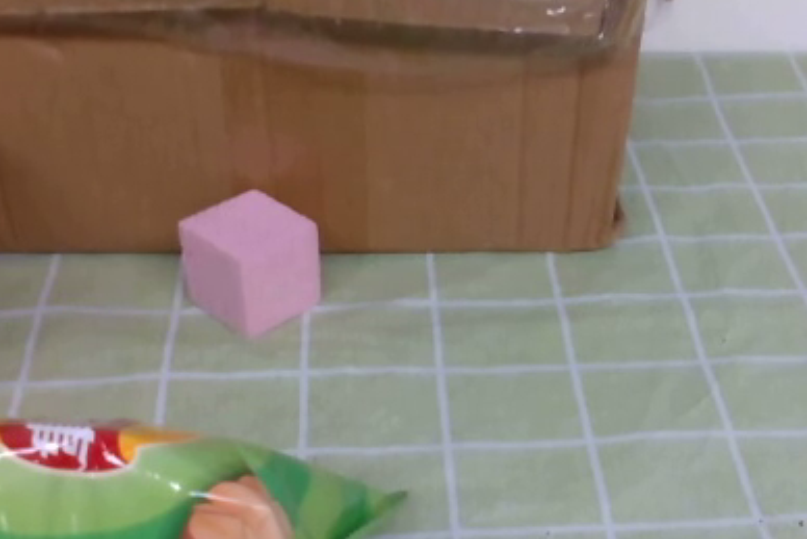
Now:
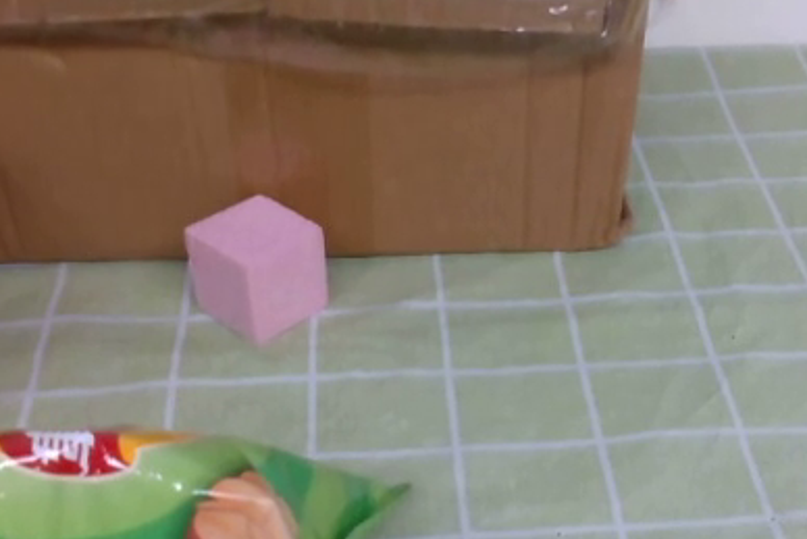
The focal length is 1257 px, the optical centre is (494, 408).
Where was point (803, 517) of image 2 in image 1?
[791, 520]
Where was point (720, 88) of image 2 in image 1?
[714, 93]
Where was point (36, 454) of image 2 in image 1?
[35, 447]
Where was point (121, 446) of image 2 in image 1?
[121, 443]
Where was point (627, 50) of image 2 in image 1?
[623, 54]
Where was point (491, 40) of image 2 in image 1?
[489, 40]
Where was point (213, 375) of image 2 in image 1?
[204, 369]
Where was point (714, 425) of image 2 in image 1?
[704, 427]
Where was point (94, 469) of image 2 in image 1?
[92, 465]
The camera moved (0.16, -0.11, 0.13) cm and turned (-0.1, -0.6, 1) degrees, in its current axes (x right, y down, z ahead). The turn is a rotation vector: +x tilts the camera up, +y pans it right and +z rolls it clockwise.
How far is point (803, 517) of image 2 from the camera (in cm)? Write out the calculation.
Same point in image 1: (791, 520)
Lens distortion: small
Corrected for the turn = (791, 520) rotated by (0.1, 0.6, -1) degrees = (807, 513)
Parallax in x = 807 - 803 = 4 px, too small to triangulate
Depth ≈ 40.7 cm
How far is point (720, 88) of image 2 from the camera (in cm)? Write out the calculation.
Same point in image 1: (714, 93)
Lens distortion: small
Corrected for the turn = (714, 93) rotated by (0.1, 0.6, -1) degrees = (722, 86)
Parallax in x = 722 - 720 = 2 px, too small to triangulate
Depth ≈ 62.3 cm
